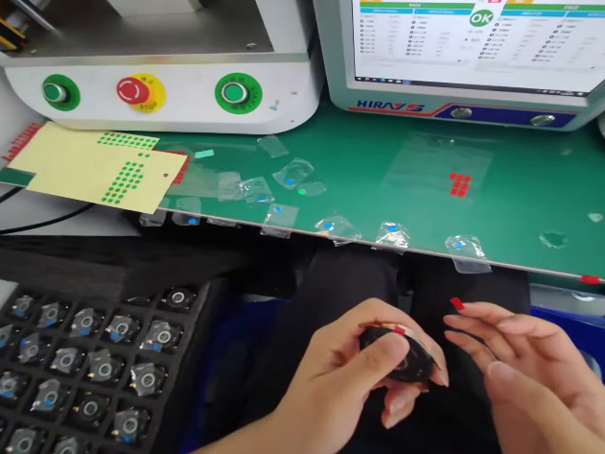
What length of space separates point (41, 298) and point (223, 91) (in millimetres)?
550

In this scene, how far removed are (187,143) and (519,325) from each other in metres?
0.431

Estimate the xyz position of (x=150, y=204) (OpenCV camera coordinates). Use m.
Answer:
(-0.189, -0.039, 0.392)

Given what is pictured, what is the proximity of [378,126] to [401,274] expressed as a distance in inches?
11.27

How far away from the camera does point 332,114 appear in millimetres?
392

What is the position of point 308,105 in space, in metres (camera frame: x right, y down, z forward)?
(0.007, -0.198, 0.359)

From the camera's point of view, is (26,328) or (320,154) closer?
(320,154)

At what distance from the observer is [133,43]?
0.358 meters

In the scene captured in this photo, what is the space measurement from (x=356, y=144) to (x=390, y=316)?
27.1cm

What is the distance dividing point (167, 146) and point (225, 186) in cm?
12.5

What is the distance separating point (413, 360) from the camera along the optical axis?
17.4cm

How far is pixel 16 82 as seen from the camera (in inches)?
15.97

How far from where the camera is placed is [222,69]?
0.335m

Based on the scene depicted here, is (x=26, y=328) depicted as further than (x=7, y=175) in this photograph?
Yes

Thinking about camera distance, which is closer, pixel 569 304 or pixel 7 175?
pixel 7 175

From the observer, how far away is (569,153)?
1.023 feet

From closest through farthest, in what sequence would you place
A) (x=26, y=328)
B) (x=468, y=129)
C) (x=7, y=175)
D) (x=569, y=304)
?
(x=468, y=129) < (x=7, y=175) < (x=26, y=328) < (x=569, y=304)

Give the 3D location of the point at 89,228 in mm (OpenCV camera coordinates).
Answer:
(-466, 2, 705)

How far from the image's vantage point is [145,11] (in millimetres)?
360

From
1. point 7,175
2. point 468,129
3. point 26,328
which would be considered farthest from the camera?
point 26,328

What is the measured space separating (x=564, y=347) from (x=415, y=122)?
1.047 feet

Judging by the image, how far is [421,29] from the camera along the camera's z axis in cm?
22.5

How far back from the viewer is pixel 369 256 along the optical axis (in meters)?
0.397
